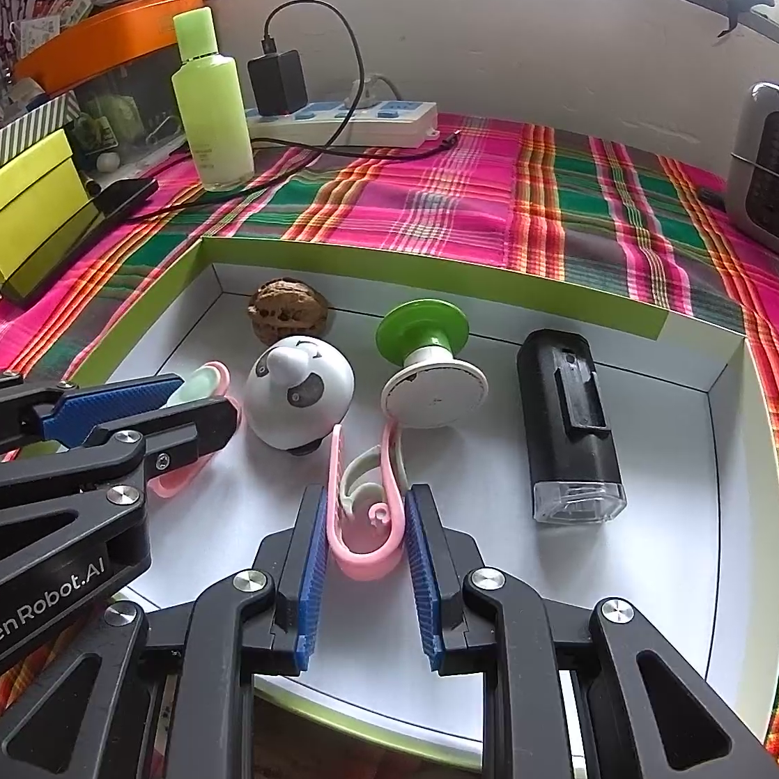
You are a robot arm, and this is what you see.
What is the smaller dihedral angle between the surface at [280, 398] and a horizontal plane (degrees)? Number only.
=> 27
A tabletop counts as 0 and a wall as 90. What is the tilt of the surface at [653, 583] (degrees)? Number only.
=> 0
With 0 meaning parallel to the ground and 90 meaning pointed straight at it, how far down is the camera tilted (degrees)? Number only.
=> 51
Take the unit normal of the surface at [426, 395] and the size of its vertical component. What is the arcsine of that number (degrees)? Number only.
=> 7
